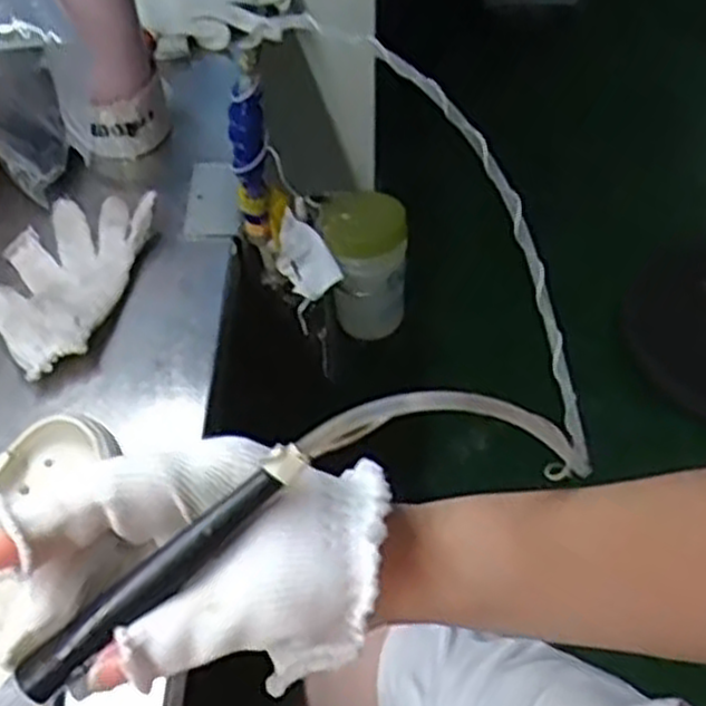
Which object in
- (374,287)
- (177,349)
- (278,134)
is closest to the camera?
(177,349)

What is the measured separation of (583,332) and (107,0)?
99.7 cm

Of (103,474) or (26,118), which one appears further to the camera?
(26,118)

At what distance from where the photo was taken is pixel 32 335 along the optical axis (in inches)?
25.66

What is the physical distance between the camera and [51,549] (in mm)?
267

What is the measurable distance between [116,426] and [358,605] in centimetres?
40.3

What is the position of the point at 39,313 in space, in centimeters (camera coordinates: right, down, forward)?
(-23.5, -2.9, 66.2)

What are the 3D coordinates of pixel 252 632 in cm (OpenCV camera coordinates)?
(-3.2, 8.8, 27.3)

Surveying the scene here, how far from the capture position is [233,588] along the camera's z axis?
27.3 centimetres

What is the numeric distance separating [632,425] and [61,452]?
1.16 meters

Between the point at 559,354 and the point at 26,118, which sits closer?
the point at 559,354

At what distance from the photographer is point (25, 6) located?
0.64m

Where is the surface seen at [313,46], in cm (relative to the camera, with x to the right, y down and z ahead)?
(-4.5, -35.0, 103.4)

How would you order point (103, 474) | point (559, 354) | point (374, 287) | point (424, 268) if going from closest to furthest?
point (103, 474), point (559, 354), point (374, 287), point (424, 268)

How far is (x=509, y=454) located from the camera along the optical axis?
1467mm

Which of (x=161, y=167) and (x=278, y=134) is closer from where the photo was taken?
(x=161, y=167)

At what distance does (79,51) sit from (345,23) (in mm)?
448

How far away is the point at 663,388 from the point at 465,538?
4.316 feet

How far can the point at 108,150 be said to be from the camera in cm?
80.3

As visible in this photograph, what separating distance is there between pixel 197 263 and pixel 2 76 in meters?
0.22

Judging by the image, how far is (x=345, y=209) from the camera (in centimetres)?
79.1

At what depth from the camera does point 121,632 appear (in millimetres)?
266

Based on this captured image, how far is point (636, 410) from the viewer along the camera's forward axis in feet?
4.99
